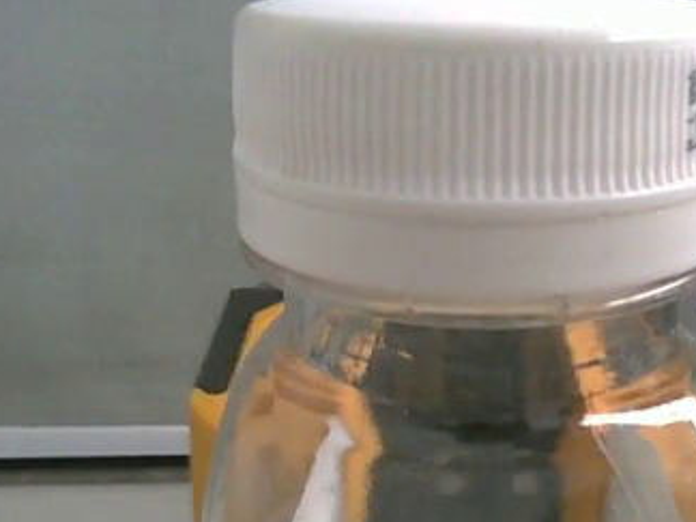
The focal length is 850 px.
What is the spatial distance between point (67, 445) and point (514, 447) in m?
0.773

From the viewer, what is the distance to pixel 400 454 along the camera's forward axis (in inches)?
2.37

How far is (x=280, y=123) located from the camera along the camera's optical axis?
61mm

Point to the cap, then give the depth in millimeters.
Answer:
(488, 112), 54 millimeters

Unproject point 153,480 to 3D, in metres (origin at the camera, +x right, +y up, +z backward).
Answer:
(-0.182, -0.208, -0.812)

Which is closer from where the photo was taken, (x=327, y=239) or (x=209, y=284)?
(x=327, y=239)

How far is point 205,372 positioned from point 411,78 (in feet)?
0.319

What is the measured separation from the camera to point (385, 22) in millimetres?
55

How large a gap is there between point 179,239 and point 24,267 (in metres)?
0.126

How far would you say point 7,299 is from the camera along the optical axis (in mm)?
744

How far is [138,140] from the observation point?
72.4 cm

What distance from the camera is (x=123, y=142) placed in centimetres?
72.3

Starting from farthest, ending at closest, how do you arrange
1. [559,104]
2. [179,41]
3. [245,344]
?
[179,41], [245,344], [559,104]

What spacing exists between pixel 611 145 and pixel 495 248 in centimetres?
1.0

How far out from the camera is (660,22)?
5.7cm

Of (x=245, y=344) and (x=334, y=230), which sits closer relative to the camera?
(x=334, y=230)

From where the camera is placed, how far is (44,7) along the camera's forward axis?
69.4 cm

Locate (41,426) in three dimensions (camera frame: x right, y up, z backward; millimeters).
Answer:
(-268, -147, -774)
